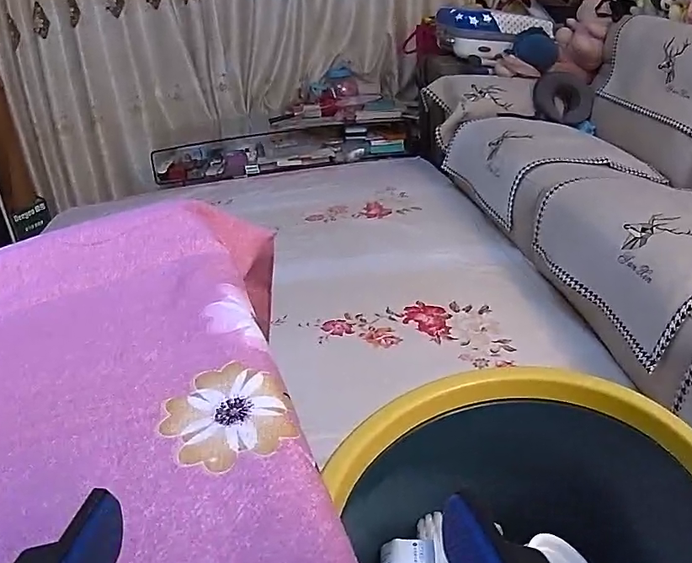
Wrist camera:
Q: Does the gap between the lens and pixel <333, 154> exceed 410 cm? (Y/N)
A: N.
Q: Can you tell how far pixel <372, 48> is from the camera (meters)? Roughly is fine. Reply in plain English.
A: Along the camera's viewing axis, pixel <372, 48> is 2.58 m out.
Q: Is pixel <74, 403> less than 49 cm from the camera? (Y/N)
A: Y.
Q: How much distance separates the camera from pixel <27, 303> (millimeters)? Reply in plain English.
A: The estimated depth of pixel <27, 303> from the camera is 318 mm.
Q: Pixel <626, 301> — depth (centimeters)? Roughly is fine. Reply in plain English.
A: Seen from the camera, pixel <626, 301> lies at a depth of 93 cm.
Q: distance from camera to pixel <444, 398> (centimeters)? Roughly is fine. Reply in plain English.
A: From the viewpoint of this photo, pixel <444, 398> is 29 cm away.
